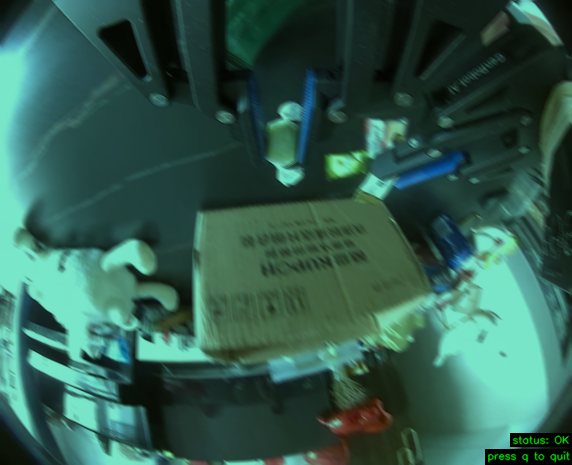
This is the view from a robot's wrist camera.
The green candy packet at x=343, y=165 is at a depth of 0.23 m.
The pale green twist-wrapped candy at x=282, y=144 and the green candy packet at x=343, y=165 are 0.13 m apart.
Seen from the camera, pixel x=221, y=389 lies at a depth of 1.14 m.
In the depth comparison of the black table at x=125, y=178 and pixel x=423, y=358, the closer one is the black table at x=125, y=178.
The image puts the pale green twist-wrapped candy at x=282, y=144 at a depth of 0.12 m.
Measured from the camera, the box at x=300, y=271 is 0.19 m away.
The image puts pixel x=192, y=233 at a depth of 0.27 m.
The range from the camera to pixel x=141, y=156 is 0.18 m.
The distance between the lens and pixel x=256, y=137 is 0.09 m.
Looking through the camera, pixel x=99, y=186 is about 0.18 m away.
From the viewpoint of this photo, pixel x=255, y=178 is 0.23 m away.
